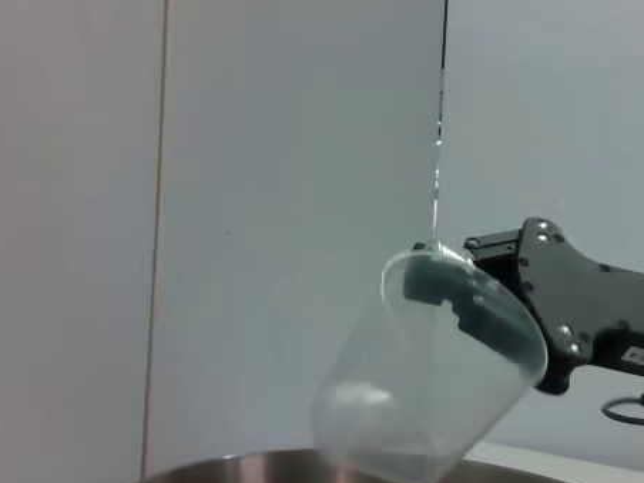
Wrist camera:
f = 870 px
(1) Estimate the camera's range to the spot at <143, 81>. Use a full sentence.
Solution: The depth at the spot at <143, 81> is 633 millimeters.
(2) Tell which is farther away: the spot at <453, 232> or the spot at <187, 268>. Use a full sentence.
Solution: Looking at the spot at <453, 232> and the spot at <187, 268>, the one further back is the spot at <453, 232>.
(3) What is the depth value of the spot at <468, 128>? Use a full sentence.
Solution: The estimated depth of the spot at <468, 128> from the camera is 933 millimeters.
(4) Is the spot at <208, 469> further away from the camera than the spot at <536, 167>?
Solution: no
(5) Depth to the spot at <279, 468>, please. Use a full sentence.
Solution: The image puts the spot at <279, 468> at a depth of 429 millimeters.
